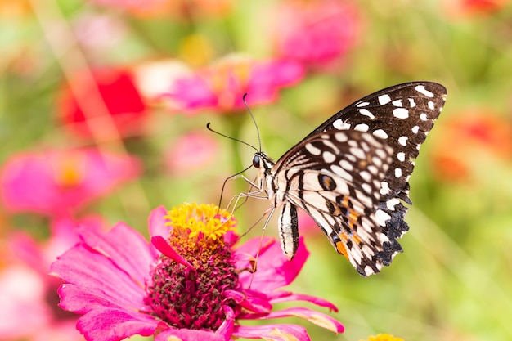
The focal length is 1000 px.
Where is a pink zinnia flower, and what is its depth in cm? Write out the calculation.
Location: (234, 84)
Edge pixels: (168, 97), (303, 69)
Span in the image = sqrt((303 - 168)^2 + (97 - 69)^2) = 138 px
Actual span ≈ 4.4 cm
Distance = focal length * actual span / span in the image = 1000 * 4.4 / 138 = 31.9 cm
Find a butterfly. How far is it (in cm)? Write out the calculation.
Location: (354, 173)
Edge pixels: (285, 255), (431, 83)
Span in the image = sqrt((431 - 285)^2 + (255 - 83)^2) = 226 px
Actual span ≈ 5.6 cm
Distance = focal length * actual span / span in the image = 1000 * 5.6 / 226 = 24.8 cm
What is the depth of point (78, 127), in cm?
36.4
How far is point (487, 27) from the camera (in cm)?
41.5
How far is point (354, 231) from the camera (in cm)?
24.5
